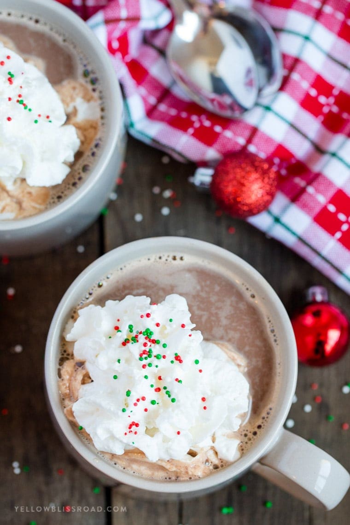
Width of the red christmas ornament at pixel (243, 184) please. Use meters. 0.028 metres.
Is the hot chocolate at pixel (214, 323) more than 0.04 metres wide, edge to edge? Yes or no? Yes.
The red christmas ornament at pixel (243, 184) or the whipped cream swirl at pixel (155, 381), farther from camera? The red christmas ornament.
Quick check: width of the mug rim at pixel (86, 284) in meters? 0.096 metres.
